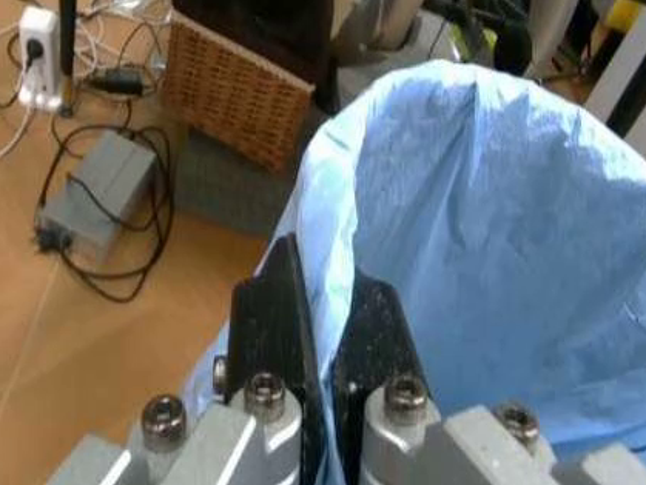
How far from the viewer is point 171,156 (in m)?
1.135

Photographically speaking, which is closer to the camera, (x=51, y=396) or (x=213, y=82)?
(x=51, y=396)

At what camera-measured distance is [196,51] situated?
0.934m

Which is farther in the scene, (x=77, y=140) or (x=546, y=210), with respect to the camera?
(x=77, y=140)

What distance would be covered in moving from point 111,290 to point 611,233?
863mm

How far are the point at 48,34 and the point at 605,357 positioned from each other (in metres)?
1.129

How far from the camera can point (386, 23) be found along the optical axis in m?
1.033

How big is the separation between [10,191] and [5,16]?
516 mm

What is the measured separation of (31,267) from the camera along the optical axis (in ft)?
2.841

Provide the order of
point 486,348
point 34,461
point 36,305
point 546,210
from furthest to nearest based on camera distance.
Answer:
point 36,305 → point 34,461 → point 486,348 → point 546,210

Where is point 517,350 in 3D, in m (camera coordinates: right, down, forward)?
(0.085, 0.036, 0.229)

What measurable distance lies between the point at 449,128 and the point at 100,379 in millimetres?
775

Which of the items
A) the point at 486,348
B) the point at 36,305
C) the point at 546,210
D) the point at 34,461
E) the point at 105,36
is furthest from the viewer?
the point at 105,36

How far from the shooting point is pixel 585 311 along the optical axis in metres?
0.219

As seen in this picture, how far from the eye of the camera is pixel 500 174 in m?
0.195

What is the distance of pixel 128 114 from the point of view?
3.850 ft

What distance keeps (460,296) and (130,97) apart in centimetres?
116.6

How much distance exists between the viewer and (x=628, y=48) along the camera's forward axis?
1.889 metres

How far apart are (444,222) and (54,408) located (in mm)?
752

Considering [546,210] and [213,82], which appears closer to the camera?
[546,210]

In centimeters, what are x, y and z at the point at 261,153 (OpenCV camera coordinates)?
(-13.3, -14.2, 104.9)

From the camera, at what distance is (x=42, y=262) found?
0.879m

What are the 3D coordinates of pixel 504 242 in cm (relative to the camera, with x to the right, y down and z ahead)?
(7.3, 0.0, 21.0)
